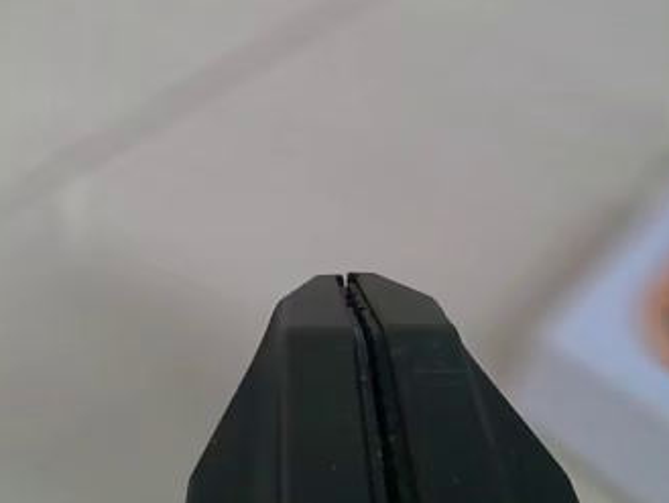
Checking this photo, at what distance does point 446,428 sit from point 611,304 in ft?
0.35

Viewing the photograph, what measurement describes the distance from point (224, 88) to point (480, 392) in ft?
0.61

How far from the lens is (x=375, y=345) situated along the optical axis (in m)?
0.08

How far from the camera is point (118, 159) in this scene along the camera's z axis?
0.22 m

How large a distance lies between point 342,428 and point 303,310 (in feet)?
0.06

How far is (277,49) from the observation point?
0.26m

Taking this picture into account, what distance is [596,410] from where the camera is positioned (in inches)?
6.39

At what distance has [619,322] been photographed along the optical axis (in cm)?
16.2

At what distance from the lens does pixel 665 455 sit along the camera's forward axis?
0.16m

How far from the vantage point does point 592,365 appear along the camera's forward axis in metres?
0.16

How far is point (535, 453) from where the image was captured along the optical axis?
0.07 meters

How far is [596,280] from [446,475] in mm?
115

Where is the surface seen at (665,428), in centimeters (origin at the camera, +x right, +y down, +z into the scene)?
(6.0, 3.2, 15.1)

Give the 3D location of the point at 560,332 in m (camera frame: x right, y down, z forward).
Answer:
(0.044, 0.016, 0.161)

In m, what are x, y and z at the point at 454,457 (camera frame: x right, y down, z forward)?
(0.009, 0.016, 0.065)

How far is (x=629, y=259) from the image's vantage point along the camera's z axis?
0.17m
